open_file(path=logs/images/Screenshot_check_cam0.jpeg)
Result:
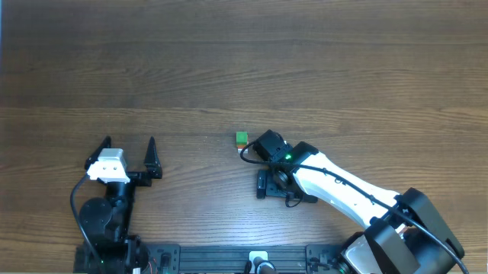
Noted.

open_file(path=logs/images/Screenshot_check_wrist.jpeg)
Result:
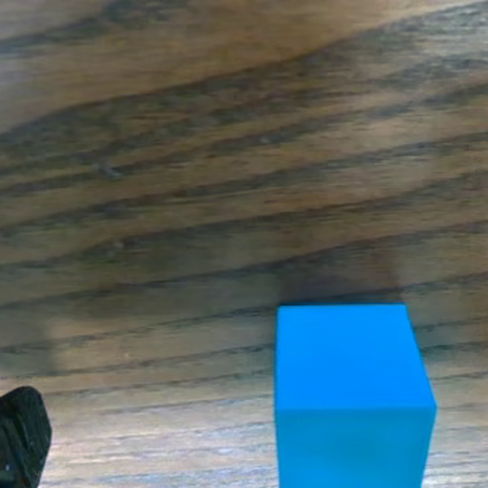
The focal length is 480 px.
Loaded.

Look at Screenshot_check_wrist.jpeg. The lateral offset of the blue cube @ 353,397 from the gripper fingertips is 12 mm right.
